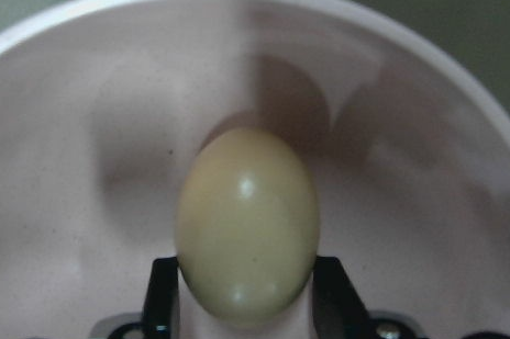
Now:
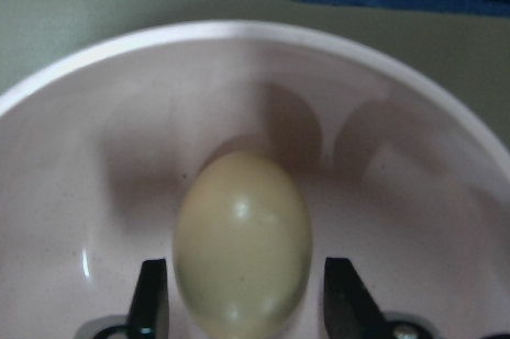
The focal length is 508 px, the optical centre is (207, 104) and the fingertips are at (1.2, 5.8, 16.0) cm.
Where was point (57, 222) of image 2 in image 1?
[45, 207]
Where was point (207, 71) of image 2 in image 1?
[197, 39]
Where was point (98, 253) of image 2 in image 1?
[93, 246]
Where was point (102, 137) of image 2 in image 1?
[89, 113]
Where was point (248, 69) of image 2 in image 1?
[242, 37]
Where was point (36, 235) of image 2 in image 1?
[22, 221]
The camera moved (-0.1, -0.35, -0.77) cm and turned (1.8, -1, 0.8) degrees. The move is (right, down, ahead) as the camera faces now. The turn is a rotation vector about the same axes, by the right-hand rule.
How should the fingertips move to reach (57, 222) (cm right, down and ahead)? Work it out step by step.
Match in image 1: (45, 207)
Lens distortion: small
With the camera's turn undone = (45, 207) rotated by (-1.8, 1, -0.8) degrees = (55, 225)
Shift in y = 225 − 222 = 3 px, too small to triangulate
Depth by eye ≈ 16.0 cm
Right of the camera = (x − centre x) × depth ÷ focal length = (57 − 207) × 16.0 ÷ 508 = -4.7 cm
Down from the camera = (y − centre y) × depth ÷ focal length = (222 − 104) × 16.0 ÷ 508 = 3.7 cm
Offset = (right, down, depth) − fingertips = (-4.7, 3.7, 16.0) − (1.2, 5.8, 16.0) = (-5.9, -2.1, 0.0) cm
Between the fingers? no
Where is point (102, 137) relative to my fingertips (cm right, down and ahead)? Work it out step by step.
Match in image 1: (89, 113)
Lens distortion: small
With the camera's turn undone = (89, 113) rotated by (-1.8, 1, -0.8) degrees = (98, 130)
Shift in y = 130 − 137 = -7 px, too small to triangulate
Depth by eye ≈ 15.7 cm
Right of the camera = (x − centre x) × depth ÷ focal length = (102 − 207) × 15.7 ÷ 508 = -3.2 cm
Down from the camera = (y − centre y) × depth ÷ focal length = (137 − 104) × 15.7 ÷ 508 = 1.0 cm
Offset = (right, down, depth) − fingertips = (-3.2, 1.0, 15.7) − (1.2, 5.8, 16.0) = (-4.4, -4.8, -0.3) cm
Between the fingers? no
